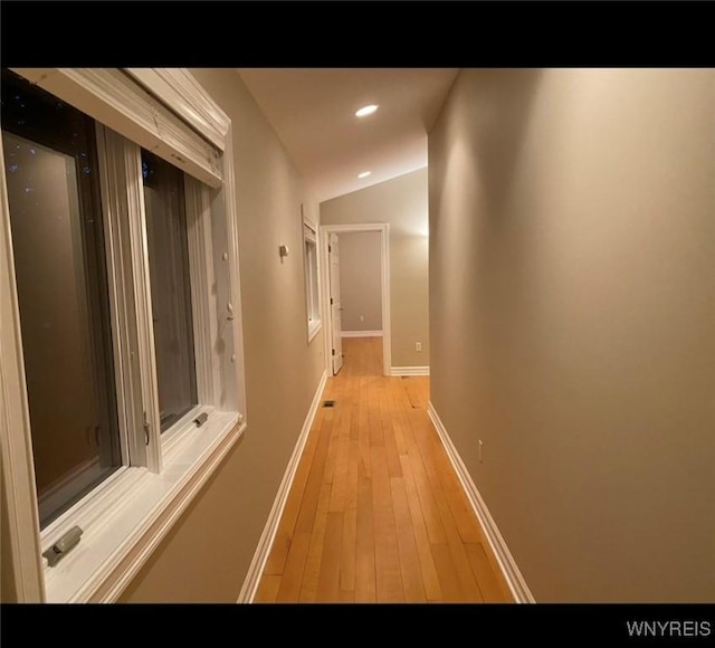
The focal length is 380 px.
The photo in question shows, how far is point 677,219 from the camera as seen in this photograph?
0.75m

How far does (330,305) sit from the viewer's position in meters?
5.59

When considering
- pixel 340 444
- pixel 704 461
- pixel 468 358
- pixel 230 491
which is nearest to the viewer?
pixel 704 461

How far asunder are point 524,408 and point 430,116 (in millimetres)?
2661

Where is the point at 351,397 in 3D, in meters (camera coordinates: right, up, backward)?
(-0.08, -0.90, -4.69)

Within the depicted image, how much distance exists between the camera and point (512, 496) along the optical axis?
1.74 m

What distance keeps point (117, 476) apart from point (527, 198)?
1.68m

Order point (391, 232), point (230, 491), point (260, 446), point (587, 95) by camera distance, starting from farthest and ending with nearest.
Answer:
point (391, 232), point (260, 446), point (230, 491), point (587, 95)

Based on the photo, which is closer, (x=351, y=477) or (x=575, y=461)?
(x=575, y=461)

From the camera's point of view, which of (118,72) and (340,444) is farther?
(340,444)

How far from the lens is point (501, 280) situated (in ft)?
6.04

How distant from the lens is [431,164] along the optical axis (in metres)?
3.61

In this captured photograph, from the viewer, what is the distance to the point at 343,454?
316 centimetres

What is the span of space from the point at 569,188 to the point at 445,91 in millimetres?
2031

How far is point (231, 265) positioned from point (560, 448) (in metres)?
1.40

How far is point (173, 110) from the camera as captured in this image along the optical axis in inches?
41.6

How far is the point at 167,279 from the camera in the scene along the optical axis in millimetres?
1407

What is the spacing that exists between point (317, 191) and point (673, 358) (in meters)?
4.40

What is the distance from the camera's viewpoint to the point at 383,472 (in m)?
2.84

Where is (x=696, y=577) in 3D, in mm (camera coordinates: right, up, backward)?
(649, -484, -726)

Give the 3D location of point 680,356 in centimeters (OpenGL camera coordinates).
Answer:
(64, -7, -75)

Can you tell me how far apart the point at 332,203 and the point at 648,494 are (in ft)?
17.2

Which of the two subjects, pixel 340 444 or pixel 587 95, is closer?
pixel 587 95
